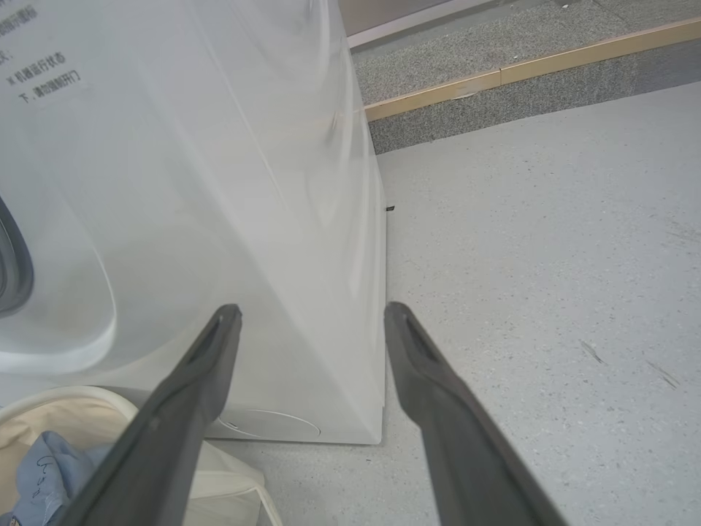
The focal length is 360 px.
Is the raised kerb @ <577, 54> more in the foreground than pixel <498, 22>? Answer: yes
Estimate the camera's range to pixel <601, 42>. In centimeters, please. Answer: 69.4 cm
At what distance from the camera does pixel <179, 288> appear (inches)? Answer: 8.0 in
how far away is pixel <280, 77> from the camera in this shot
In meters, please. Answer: 0.227 m
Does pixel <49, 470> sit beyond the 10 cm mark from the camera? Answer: yes
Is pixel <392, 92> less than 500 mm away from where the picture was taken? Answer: no
